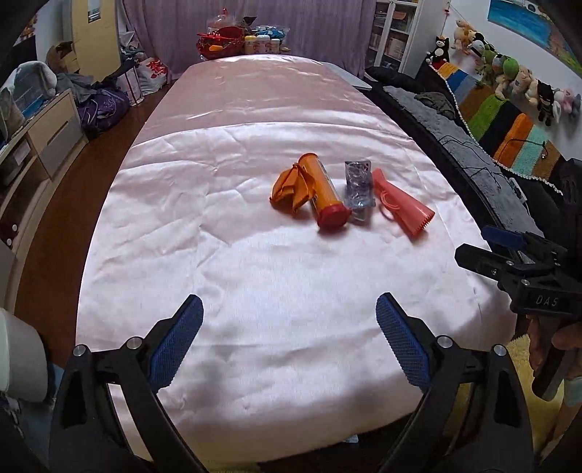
1. Tell me the width of the red cap seen at (334, 215) in the real world. (in inches)
around 1.4 in
2. Depth of the red cap seen at (334, 215) from the viewer in inches?
around 8.3 in
3. What's the distance to the pink satin cover seen at (290, 366) from the camera position in inches?
around 5.8 in
